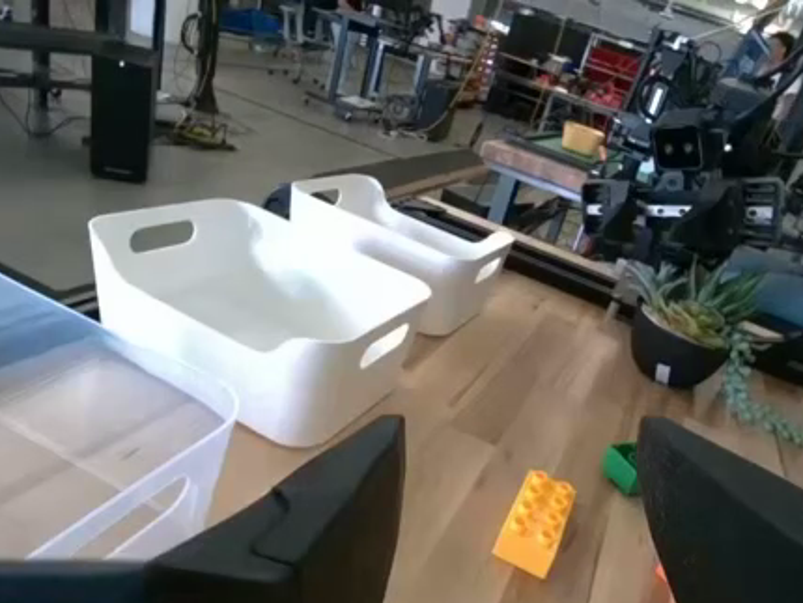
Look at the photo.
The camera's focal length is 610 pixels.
Is the orange-yellow brick at (536,521) on the left or right of the gripper as seen in the photo?
=> right
Teleop check — nudging the hand 9.1 centimeters forward, would it still be short of the orange-yellow brick at (536,521)?
=> yes
Tell me whether the orange-yellow brick at (536,521) is above or below the gripper axis in the wrist view, and how far. Answer in cm. Count up as positive.
=> -15.2
